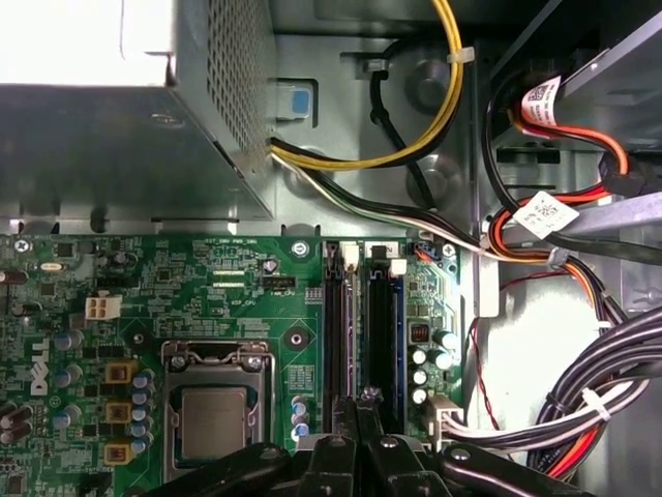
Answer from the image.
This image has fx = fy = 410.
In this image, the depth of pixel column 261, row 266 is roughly 19.9 cm.
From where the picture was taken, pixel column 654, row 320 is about 14.4 cm away.
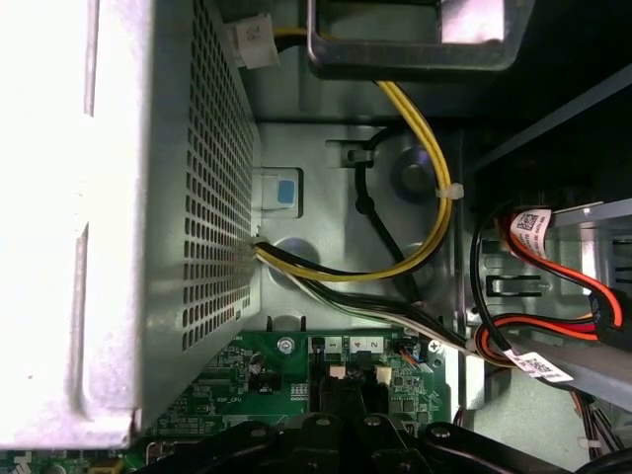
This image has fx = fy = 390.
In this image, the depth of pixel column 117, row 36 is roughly 5.2 cm.
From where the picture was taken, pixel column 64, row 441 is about 4.9 cm away.
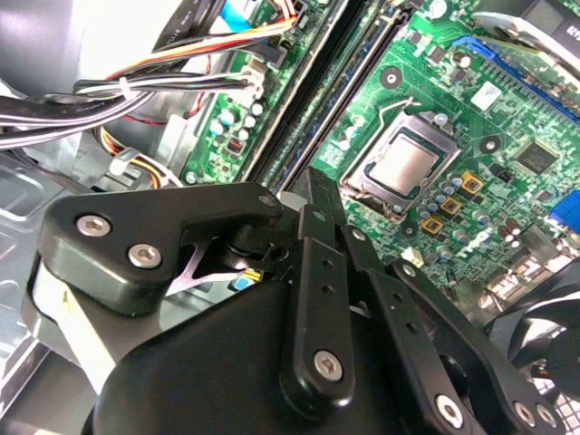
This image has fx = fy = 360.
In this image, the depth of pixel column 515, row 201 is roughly 23.5 cm.
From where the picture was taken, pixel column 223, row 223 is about 10.3 cm away.
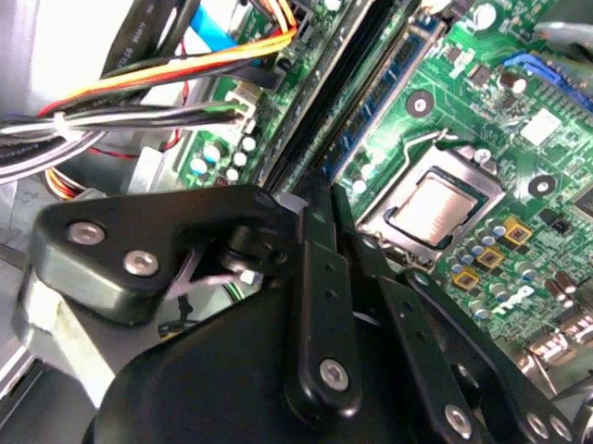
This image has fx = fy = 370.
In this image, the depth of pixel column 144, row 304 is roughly 7.1 cm.
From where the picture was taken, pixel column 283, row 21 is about 11.7 cm away.
